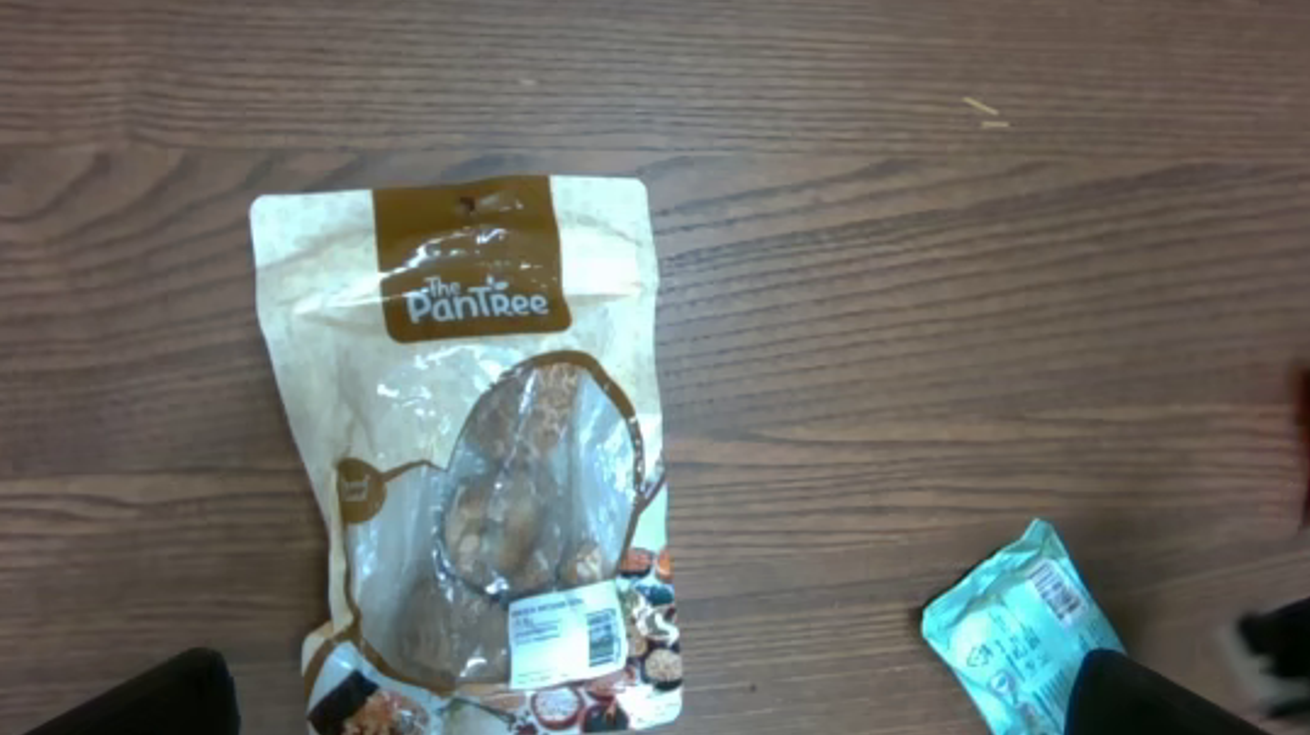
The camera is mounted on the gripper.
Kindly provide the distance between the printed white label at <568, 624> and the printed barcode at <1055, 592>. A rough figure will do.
Roughly 24 centimetres
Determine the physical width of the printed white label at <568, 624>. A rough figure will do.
Roughly 5 centimetres
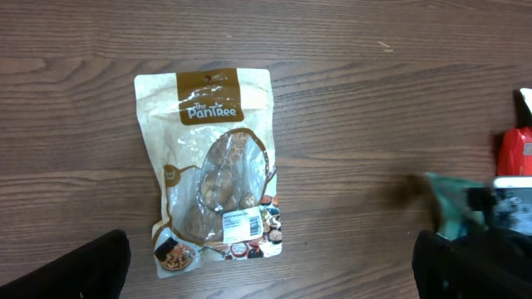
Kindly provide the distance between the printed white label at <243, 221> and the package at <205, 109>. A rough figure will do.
Roughly 14 centimetres
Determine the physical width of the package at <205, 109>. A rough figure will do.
Roughly 13 centimetres
